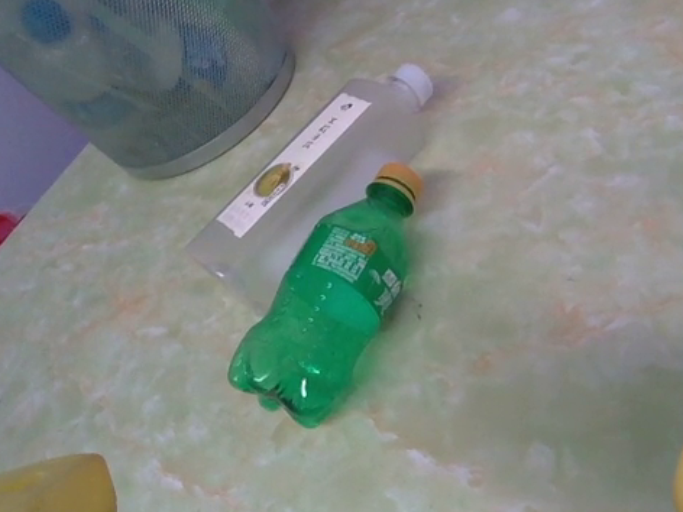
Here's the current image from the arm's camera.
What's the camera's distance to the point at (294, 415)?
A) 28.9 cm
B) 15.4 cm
A
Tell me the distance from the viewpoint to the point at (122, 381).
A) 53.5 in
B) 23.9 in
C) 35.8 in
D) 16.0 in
D
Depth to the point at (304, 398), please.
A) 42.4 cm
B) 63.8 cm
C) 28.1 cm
C
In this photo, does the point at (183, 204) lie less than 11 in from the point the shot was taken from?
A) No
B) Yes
A
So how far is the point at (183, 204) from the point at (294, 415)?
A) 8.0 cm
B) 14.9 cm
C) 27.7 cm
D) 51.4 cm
C
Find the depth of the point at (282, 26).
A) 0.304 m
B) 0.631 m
B
